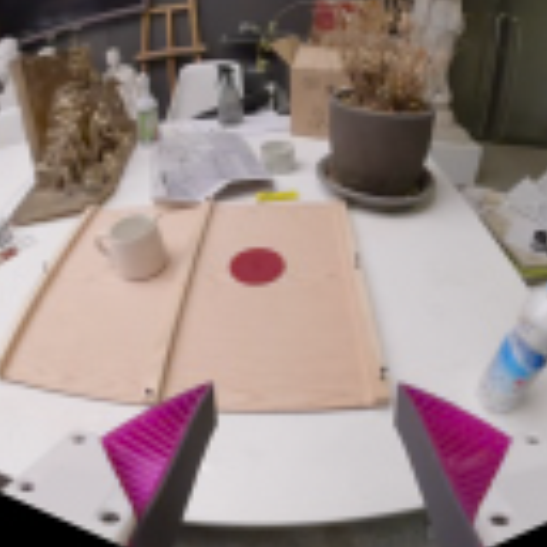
I want to know how far the dark pot seen at <382, 147> is from the camera. Give it in cm.
66.3
Would you say the small red disc seen at <258, 267> lies more than 33 centimetres from where the camera is?
yes
what depth is the round white worktop seen at <429, 288> at
Give it in cm.
56.1
how far away is the brown cardboard sheet seen at <215, 309> from the camera in this shot
Give it in cm.
54.5
